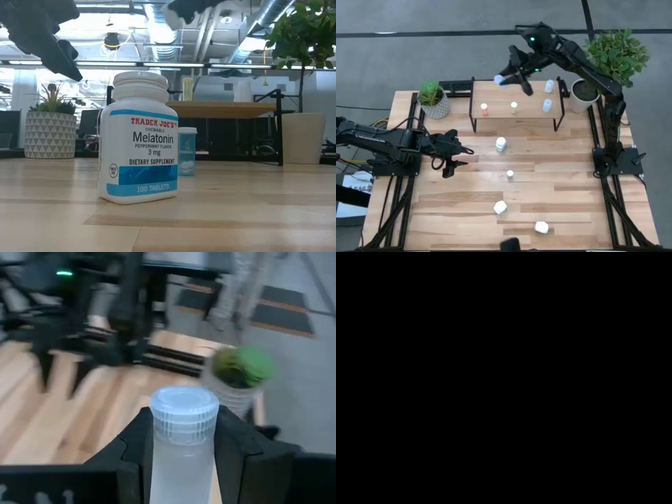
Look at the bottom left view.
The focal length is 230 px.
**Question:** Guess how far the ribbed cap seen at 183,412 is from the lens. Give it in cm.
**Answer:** 9.0

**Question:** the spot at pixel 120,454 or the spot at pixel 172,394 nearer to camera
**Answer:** spot at pixel 120,454

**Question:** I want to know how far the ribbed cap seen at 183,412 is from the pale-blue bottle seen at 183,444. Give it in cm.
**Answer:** 1.4

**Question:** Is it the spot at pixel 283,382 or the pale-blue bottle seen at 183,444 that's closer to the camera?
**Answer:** pale-blue bottle seen at 183,444

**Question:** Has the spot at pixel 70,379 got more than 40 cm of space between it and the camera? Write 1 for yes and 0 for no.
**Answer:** 1

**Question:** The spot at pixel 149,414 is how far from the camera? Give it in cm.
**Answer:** 9.7

